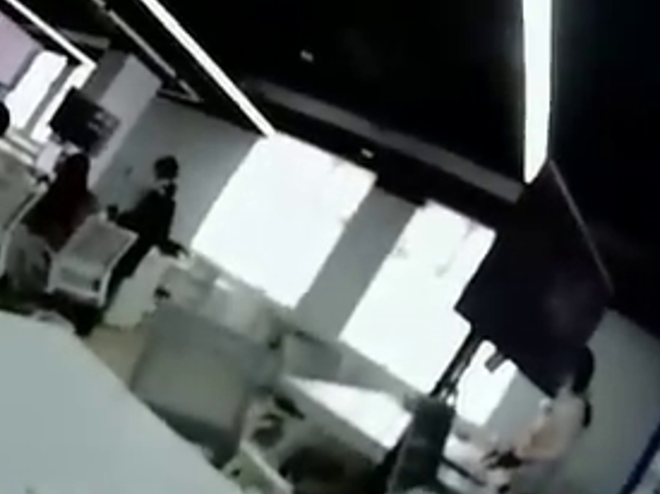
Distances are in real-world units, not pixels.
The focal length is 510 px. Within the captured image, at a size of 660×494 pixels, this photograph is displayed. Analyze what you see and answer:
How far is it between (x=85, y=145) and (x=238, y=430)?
8.906ft

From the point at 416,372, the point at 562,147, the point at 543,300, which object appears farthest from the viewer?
the point at 416,372

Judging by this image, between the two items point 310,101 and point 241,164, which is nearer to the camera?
point 310,101

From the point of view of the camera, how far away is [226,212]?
18.699 ft

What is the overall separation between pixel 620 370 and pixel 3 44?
5.416 metres

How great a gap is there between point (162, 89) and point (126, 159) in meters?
1.026

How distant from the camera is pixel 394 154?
4613mm

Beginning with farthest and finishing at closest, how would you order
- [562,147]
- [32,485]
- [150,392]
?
[562,147], [150,392], [32,485]

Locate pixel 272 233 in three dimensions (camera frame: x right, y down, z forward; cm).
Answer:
(-62.0, -14.4, 547.4)

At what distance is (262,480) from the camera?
4.686ft

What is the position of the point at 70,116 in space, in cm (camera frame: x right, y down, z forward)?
(-184.3, -96.2, 320.2)

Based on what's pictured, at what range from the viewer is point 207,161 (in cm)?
584.9

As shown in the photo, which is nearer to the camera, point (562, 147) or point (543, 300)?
point (543, 300)

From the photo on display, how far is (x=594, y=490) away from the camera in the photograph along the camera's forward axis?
3594 millimetres

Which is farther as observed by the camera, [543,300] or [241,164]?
[241,164]

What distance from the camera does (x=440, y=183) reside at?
16.236ft

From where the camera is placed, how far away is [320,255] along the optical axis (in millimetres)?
5241

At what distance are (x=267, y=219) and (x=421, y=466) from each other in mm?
4629

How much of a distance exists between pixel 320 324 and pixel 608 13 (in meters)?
3.858

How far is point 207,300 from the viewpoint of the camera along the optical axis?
447.1 centimetres

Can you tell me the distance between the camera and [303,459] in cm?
223.9

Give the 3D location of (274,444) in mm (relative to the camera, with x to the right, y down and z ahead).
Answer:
(-272, 920, 2257)

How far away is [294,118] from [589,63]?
369.9cm
